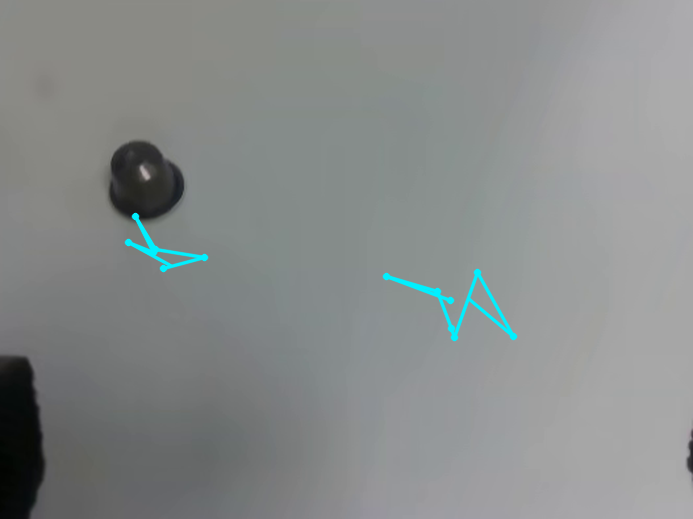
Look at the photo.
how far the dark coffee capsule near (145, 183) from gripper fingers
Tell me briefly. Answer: Roughly 277 mm.
